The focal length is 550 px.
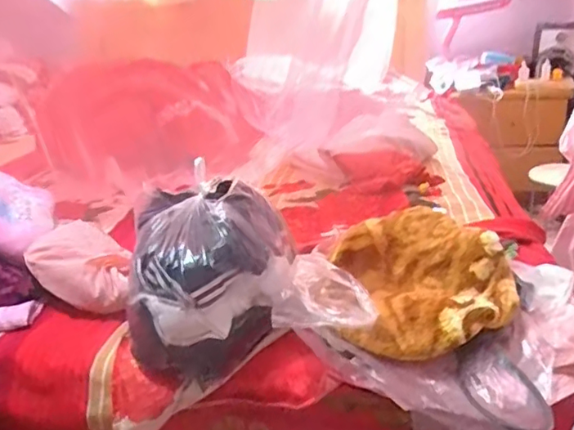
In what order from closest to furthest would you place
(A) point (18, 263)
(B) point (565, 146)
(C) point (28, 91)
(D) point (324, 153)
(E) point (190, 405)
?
1. (E) point (190, 405)
2. (A) point (18, 263)
3. (D) point (324, 153)
4. (B) point (565, 146)
5. (C) point (28, 91)

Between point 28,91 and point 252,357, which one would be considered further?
point 28,91

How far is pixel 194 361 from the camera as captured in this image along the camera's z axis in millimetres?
719

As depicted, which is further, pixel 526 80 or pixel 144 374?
pixel 526 80

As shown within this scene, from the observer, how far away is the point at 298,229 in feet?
3.583

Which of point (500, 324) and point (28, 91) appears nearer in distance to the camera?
point (500, 324)

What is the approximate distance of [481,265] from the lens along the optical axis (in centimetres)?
75.7

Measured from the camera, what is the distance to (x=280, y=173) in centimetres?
158.1

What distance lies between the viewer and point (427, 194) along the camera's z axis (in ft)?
4.011

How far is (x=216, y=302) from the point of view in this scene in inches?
26.99

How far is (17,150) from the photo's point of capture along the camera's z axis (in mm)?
2226

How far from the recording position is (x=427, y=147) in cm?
145.4

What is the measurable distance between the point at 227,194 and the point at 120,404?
0.322m

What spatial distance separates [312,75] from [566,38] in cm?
171.9

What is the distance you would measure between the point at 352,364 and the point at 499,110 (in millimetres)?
1991

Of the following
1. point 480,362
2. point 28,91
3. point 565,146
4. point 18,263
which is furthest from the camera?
point 28,91

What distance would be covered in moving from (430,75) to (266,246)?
223.1cm

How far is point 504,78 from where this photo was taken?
8.383 feet

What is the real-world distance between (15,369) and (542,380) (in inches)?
27.91

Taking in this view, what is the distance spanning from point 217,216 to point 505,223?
60.1 cm

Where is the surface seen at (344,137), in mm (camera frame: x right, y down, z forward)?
(147, -197, 1395)

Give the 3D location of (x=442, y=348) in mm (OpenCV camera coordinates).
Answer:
(187, 160, 657)

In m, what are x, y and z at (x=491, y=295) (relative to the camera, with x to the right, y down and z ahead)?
(0.259, 0.102, 0.695)
